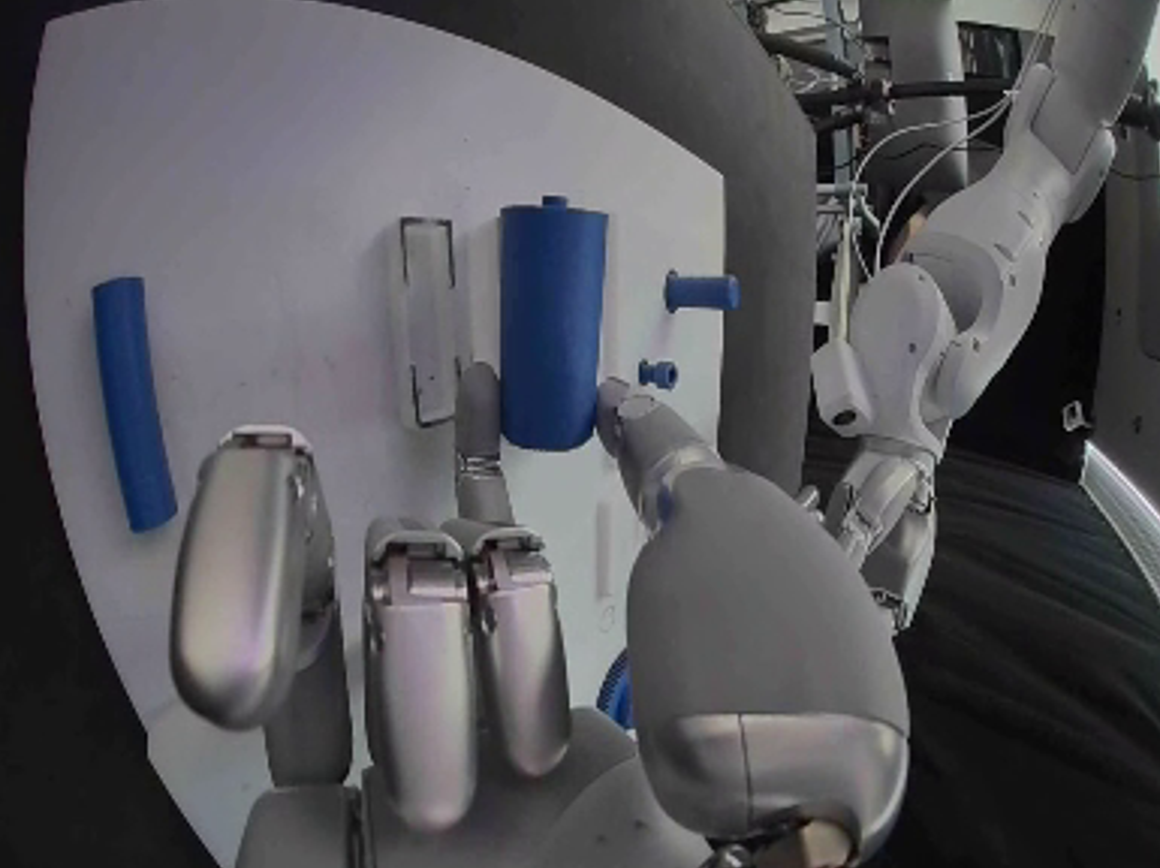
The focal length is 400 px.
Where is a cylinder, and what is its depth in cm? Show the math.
Position in the image: (549, 305)
Edge pixels: (501, 323), (598, 323)
Size in pixels = 598 - 501 = 97 px
Real size ≈ 3.1 cm
Distance = focal length · real size / size in pixels = 400 · 3.1 / 97 = 12.8 cm
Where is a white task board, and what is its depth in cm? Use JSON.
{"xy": [254, 161], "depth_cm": 8.5}
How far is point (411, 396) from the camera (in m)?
0.127
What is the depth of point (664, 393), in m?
0.249
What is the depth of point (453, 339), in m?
0.134
